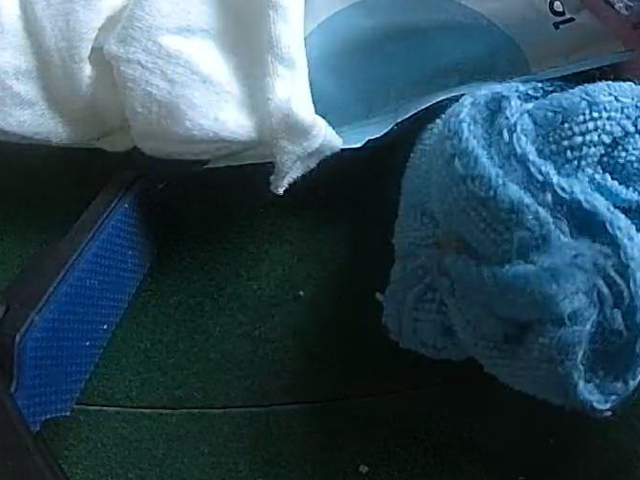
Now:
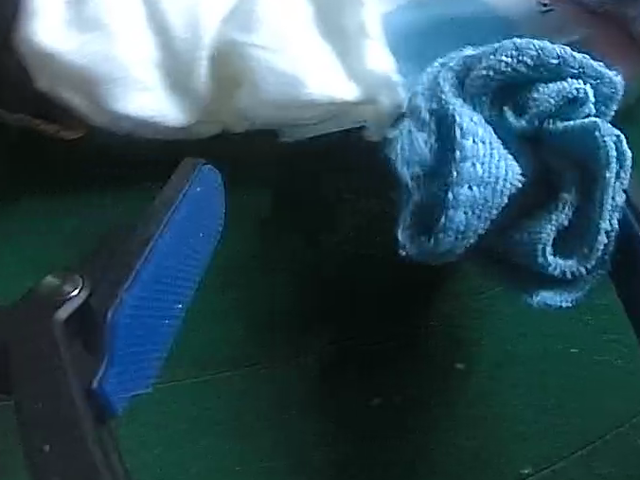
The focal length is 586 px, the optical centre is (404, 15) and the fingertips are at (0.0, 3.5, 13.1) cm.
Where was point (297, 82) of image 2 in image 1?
[178, 112]
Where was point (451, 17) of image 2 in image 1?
[408, 27]
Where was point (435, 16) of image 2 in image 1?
[386, 25]
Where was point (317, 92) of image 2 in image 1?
[200, 126]
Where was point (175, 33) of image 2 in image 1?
[50, 42]
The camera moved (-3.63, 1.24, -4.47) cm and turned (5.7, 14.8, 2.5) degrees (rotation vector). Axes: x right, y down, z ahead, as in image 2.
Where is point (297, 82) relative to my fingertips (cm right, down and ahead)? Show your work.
In image 1: (178, 112)
Lens distortion: noticeable, but triangulation still works here
With the camera's turn undone = (178, 112) rotated by (-5.7, -14.8, -2.5) degrees = (-22, 209)
Shift in x = -22 - 297 = -319 px
Pixels from centre = -22 - 404 = -426 px
Depth = (focal length * move right - pixels from centre * move ahead) / shift = (586 * (-3.63) - (-426) * (-4.47)) / (-319) = (-2127.18 - 1904.22) / (-319) = -4031.4 / (-319) = 12.6 cm
Right of the camera = (x - centre x) * depth / focal length = (297 - 404) * 12.6 / 586 = -2.3 cm
Down from the camera = (y - centre y) * depth / focal length = (82 - 15) * 12.6 / 586 = 1.4 cm
From the fingertips = (right, down, depth) - fingertips = (-2.3, 1.4, 12.6) - (0.0, 3.5, 13.1) = (-2.3, -2.1, -0.5) cm
Is that point where the fingertips would close? no
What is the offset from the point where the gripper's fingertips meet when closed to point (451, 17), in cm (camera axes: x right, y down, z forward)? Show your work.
In image 1: (408, 27)
Lens distortion: small
With the camera's turn undone = (408, 27) rotated by (-5.7, -14.8, -2.5) degrees = (255, 91)
Shift in x = 255 - 451 = -196 px
Pixels from centre = 255 - 404 = -149 px
Depth = (focal length * move right - pixels from centre * move ahead) / shift = (586 * (-3.63) - (-149) * (-4.47)) / (-196) = (-2127.18 - 666.03) / (-196) = -2793.21 / (-196) = 14.3 cm
Right of the camera = (x - centre x) * depth / focal length = (451 - 404) * 14.3 / 586 = 1.1 cm
Down from the camera = (y - centre y) * depth / focal length = (17 - 15) * 14.3 / 586 = 0.0 cm
From the fingertips = (right, down, depth) - fingertips = (1.1, 0.0, 14.3) - (0.0, 3.5, 13.1) = (1.1, -3.5, 1.2) cm
Is that point where the fingertips would close? no
